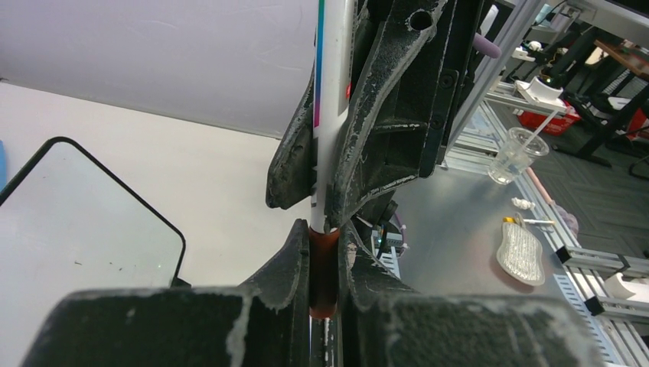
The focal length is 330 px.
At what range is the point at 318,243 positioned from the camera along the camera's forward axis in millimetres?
110

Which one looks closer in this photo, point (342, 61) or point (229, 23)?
point (342, 61)

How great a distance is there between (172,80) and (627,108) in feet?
12.202

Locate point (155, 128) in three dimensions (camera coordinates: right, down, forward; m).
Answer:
(-0.350, -0.114, 0.662)

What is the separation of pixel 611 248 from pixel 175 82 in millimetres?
2704

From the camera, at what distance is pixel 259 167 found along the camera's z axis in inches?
25.92

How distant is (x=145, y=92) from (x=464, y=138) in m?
0.836

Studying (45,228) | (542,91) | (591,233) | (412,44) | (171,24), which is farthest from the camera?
(591,233)

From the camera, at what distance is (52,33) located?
0.637 m

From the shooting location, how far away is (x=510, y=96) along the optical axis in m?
1.243

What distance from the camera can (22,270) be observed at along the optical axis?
270 millimetres

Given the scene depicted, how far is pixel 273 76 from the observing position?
0.709 metres

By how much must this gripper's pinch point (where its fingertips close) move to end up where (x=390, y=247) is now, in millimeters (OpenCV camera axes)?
(112, 95, 448)

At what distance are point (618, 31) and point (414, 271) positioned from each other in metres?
0.779

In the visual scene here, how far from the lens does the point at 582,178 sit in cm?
274.4

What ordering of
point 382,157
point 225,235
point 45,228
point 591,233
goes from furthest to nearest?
point 591,233 → point 225,235 → point 45,228 → point 382,157

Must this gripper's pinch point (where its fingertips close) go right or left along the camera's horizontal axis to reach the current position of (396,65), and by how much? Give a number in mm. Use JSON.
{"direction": "right", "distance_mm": 24}

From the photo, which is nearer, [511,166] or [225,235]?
[225,235]

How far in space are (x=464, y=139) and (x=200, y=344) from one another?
1.013 metres

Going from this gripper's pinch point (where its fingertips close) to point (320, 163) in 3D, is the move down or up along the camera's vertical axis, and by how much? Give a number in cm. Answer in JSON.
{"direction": "up", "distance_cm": 2.5}

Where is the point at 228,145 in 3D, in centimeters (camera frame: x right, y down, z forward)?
(-20.8, -8.0, 67.9)

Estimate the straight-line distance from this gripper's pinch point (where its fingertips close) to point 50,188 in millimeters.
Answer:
304

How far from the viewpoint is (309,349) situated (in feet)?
0.209

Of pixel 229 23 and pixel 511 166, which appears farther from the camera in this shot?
pixel 511 166

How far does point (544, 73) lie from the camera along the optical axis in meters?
1.262

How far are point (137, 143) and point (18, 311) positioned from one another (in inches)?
16.45

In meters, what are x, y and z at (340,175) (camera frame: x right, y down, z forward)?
(0.003, -0.002, 0.089)
